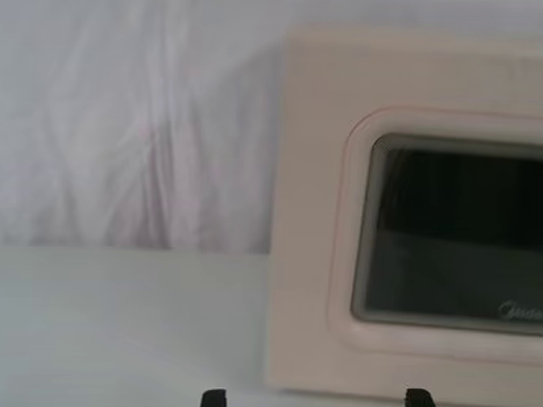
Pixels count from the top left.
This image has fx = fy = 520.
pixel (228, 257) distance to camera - 580 millimeters
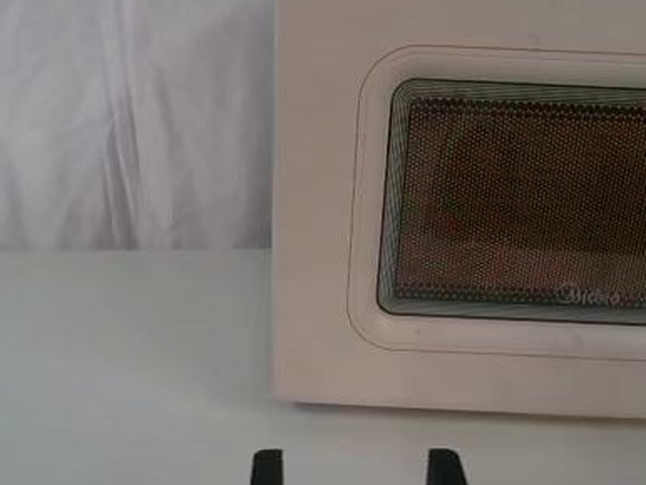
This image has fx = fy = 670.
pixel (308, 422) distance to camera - 391 millimeters
